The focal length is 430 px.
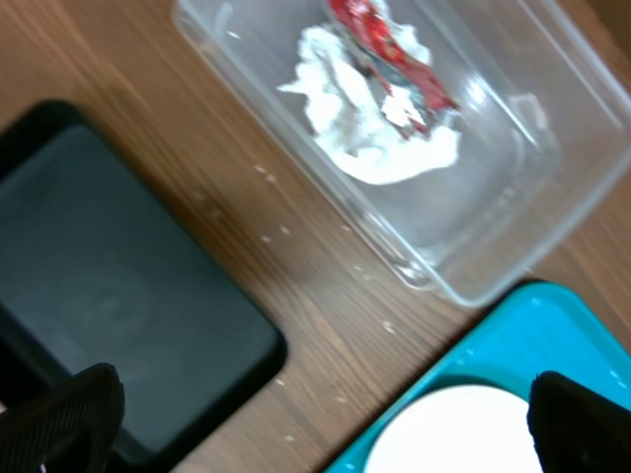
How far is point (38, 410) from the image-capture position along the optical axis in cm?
7.1

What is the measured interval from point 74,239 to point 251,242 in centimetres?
14.3

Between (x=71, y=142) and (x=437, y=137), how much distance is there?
29.4cm

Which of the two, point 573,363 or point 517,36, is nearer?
point 517,36

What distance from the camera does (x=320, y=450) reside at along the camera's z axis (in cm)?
37.7

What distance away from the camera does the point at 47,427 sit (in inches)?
2.83

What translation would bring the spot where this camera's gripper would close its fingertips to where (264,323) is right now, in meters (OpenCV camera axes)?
(-0.045, 0.040, 0.271)

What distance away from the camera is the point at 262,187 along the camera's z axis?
0.37 m

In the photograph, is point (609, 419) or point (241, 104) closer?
point (609, 419)

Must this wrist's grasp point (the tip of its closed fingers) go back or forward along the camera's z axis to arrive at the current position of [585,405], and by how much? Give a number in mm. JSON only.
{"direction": "back", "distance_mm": 20}

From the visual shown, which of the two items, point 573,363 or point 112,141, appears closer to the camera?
point 112,141

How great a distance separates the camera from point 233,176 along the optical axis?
365mm

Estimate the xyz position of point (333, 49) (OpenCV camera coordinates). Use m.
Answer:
(0.014, -0.148, 0.336)

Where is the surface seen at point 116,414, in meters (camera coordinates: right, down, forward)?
(-0.045, 0.040, 0.096)

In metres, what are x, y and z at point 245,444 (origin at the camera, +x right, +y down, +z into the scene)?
(-0.061, 0.181, 0.371)

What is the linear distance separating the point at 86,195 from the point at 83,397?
1.017 ft

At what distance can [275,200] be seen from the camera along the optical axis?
368 mm

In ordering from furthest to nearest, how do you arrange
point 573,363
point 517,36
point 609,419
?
1. point 573,363
2. point 517,36
3. point 609,419

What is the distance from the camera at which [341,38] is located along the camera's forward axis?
13.22 inches

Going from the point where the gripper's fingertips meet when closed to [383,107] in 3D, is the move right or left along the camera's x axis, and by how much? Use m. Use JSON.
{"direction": "right", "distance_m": 0.049}

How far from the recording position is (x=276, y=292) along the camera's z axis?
0.37 meters

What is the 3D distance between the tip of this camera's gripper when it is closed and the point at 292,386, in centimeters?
29.6

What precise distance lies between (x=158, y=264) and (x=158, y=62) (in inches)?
6.62

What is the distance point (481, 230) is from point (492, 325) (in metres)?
0.09

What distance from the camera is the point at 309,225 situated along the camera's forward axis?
37.1 centimetres

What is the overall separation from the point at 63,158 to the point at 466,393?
39.8 cm

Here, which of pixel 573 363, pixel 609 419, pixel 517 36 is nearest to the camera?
pixel 609 419
